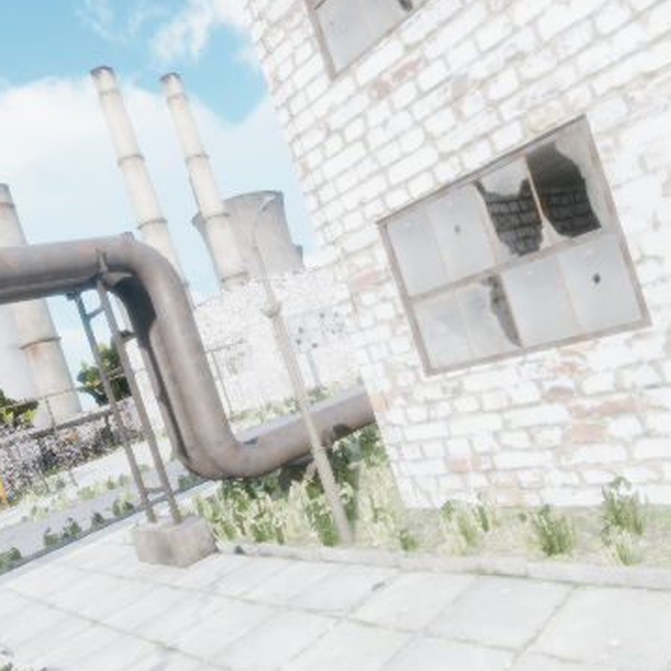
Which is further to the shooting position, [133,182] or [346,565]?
[133,182]

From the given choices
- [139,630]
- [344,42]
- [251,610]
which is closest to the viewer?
[251,610]

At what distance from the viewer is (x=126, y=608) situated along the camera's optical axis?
8216 millimetres

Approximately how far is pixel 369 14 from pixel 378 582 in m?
8.85

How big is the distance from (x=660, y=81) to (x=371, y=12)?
633cm

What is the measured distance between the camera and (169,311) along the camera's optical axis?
33.1ft

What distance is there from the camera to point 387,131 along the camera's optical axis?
289 inches

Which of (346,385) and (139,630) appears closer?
(139,630)

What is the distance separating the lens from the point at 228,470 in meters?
10.2

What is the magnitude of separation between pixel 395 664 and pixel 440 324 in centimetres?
571

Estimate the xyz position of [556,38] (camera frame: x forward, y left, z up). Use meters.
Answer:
(5.72, -2.10, 2.81)

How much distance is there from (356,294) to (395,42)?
10.3 feet

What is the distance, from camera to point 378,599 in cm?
593

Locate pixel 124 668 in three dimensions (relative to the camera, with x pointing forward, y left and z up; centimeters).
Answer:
(626, 222, -352)

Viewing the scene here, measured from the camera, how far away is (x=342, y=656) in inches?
199

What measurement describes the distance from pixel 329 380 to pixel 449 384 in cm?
2934

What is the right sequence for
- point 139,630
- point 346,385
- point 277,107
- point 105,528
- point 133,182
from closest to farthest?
1. point 139,630
2. point 277,107
3. point 105,528
4. point 346,385
5. point 133,182

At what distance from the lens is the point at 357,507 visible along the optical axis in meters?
9.41

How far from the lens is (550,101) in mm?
5879

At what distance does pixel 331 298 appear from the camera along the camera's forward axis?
4079 centimetres

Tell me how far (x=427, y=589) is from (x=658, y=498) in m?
2.52

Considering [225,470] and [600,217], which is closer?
[225,470]

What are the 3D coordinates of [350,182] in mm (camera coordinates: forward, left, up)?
(7937, -205, 2003)
